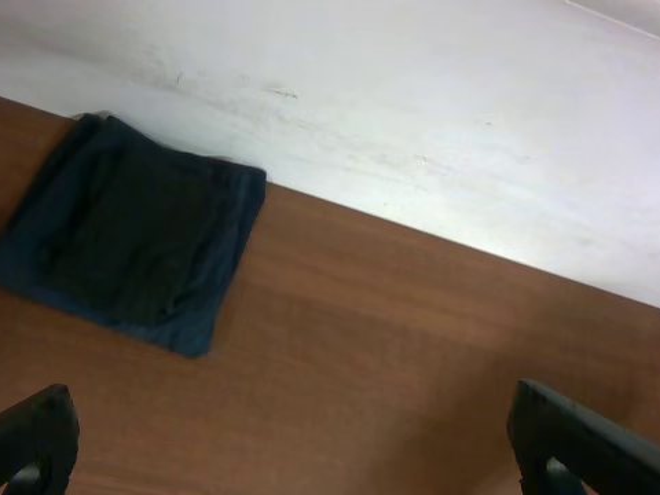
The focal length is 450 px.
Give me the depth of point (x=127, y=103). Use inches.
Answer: 20.7 inches.
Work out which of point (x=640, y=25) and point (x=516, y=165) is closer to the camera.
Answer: Point (x=640, y=25).
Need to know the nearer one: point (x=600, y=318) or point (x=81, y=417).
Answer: Point (x=81, y=417).
